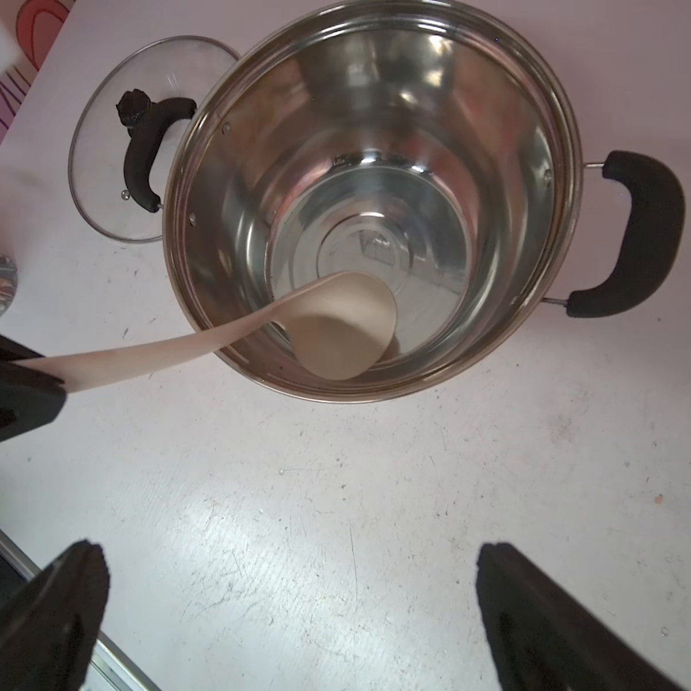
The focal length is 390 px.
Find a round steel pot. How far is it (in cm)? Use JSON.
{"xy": [380, 145], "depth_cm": 34.8}
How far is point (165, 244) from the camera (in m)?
0.276
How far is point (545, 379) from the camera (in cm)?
30.2
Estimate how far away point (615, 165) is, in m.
0.204
